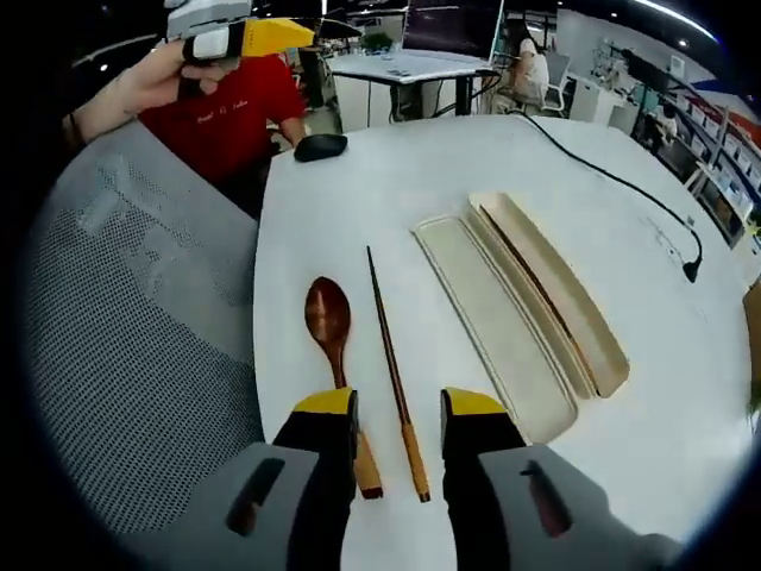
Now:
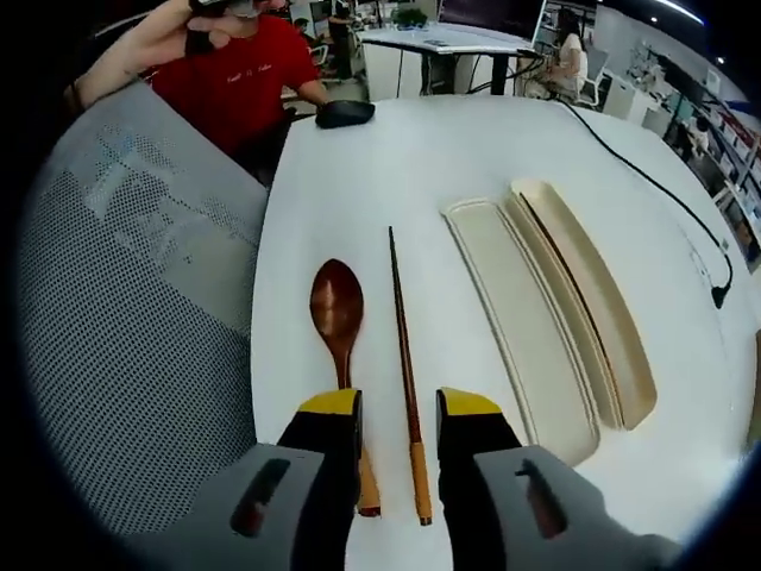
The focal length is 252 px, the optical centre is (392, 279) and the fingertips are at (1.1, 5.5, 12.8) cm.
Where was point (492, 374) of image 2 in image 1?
[470, 367]
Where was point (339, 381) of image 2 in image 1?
[335, 380]
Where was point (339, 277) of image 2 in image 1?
[328, 292]
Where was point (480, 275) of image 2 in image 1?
[449, 281]
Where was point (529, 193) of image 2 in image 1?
[488, 204]
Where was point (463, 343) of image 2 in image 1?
[440, 341]
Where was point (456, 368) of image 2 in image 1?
[436, 363]
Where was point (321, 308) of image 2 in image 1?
[315, 318]
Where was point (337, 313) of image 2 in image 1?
[328, 321]
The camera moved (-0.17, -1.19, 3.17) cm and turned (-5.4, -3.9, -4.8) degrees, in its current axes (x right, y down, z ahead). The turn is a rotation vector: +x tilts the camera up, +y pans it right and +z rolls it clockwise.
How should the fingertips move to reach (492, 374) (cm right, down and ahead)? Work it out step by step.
Same point in image 1: (470, 367)
Lens distortion: too large to triangulate
Estimated depth ≈ 15.1 cm
Right of the camera ≈ 6.7 cm
Down from the camera ≈ 6.3 cm
From the fingertips = (right, down, depth) - fingertips = (6.7, 6.3, 15.1) - (1.1, 5.5, 12.8) = (5.6, 0.8, 2.3) cm
Between the fingers? no
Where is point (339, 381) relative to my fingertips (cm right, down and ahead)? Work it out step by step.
Same point in image 1: (335, 380)
Lens distortion: small
Without the rotation = (335, 380) rotated by (5.4, 3.9, 4.8) degrees = (347, 348)
Parallax in y = 348 - 381 = -33 px
Pixels from centre = 348 - 279 = 69 px
Depth = (focal length * move down - pixels from centre * move ahead) / parallax = (252 * (-1.19) - 69 * 3.17) / (-33) = (-299.88 - 218.73) / (-33) = -518.61 / (-33) = 15.7 cm
Right of the camera ≈ -3.6 cm
Down from the camera ≈ 6.8 cm
From the fingertips = (right, down, depth) - fingertips = (-3.6, 6.8, 15.7) - (1.1, 5.5, 12.8) = (-4.7, 1.3, 2.9) cm
Between the fingers? no
